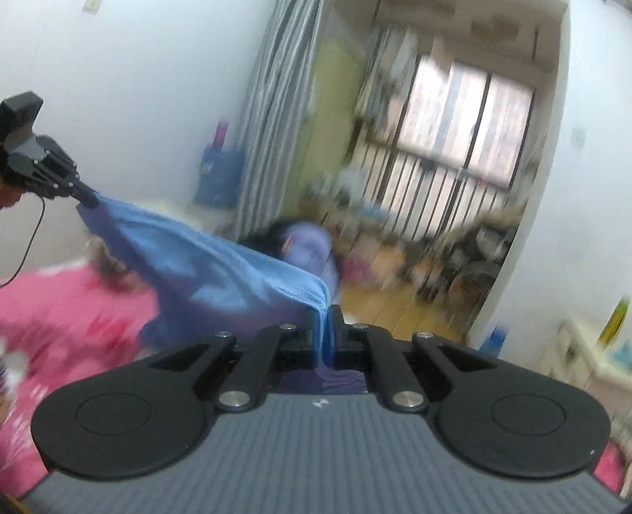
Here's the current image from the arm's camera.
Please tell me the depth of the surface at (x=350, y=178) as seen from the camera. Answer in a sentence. The camera sees the surface at (x=350, y=178) at a depth of 2176 millimeters.
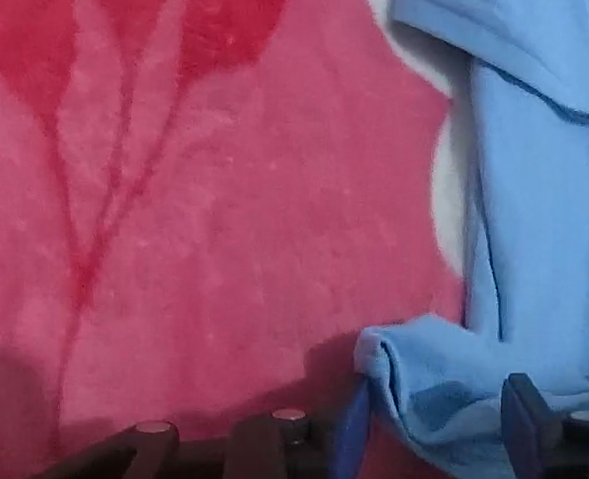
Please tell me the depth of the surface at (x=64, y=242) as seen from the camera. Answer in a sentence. The camera sees the surface at (x=64, y=242) at a depth of 152 millimeters.
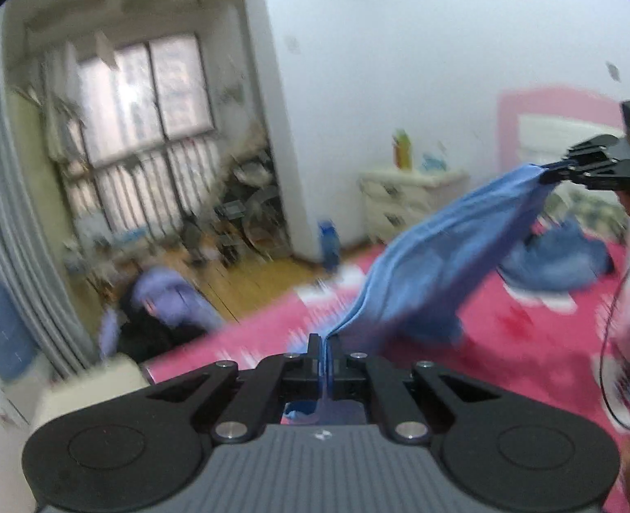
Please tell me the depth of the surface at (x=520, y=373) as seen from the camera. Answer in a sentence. The camera sees the surface at (x=520, y=373) at a depth of 428 millimeters.
